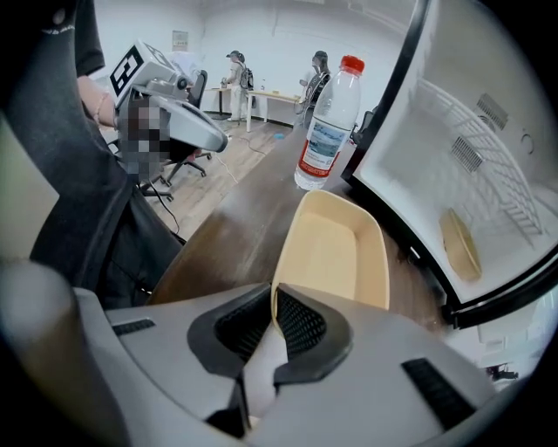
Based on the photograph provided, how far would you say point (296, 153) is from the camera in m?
0.344

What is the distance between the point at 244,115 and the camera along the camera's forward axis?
2566mm

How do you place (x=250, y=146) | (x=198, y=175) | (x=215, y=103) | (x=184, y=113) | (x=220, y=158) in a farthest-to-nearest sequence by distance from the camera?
1. (x=215, y=103)
2. (x=250, y=146)
3. (x=220, y=158)
4. (x=198, y=175)
5. (x=184, y=113)

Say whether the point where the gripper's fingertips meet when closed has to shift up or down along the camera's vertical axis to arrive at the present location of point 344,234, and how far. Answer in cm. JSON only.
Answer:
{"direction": "up", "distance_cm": 3.2}

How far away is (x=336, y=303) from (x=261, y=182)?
8.92 inches

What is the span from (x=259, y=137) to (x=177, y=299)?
258.9 cm

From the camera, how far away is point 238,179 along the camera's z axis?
1.402 metres

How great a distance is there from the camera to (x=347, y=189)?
11.13 inches

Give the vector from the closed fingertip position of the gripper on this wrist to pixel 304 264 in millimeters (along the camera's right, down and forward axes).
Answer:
(39, 0, 43)

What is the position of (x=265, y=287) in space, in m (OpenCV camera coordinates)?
(-0.010, 0.056, 0.101)

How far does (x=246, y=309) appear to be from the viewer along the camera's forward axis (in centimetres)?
7.5

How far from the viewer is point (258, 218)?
0.197 metres

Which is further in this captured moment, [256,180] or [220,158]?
[220,158]

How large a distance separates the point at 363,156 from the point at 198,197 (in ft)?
4.395

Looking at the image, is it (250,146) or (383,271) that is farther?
(250,146)

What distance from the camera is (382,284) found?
124 millimetres

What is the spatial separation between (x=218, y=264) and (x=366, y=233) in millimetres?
200

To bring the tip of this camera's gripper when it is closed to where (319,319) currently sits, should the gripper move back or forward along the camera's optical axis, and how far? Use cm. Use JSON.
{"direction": "back", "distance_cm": 4.6}

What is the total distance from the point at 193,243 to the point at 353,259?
0.218 meters

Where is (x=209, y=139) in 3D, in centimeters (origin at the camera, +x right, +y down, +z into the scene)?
(-7.6, -9.1, 12.5)

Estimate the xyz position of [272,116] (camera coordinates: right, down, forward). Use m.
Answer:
(-0.118, -2.426, 2.618)

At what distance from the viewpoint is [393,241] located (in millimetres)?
217

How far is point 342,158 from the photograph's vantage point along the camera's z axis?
0.380 meters

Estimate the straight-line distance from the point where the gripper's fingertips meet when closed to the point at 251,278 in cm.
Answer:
4.8

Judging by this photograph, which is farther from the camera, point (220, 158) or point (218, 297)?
point (220, 158)

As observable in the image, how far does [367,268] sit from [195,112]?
31.4cm

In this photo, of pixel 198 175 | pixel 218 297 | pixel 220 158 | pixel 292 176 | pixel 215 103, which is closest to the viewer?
pixel 218 297
